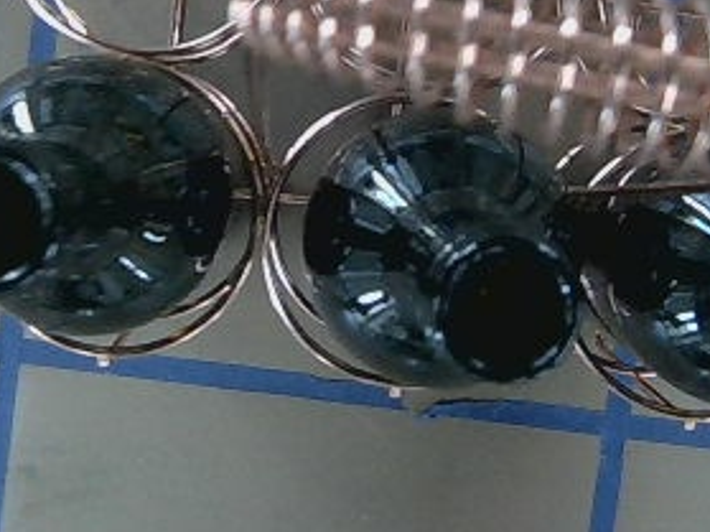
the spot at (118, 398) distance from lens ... 46 cm.
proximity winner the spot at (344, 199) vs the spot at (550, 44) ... The spot at (550, 44).
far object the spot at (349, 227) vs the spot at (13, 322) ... The spot at (13, 322).
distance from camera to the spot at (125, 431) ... 47 cm.
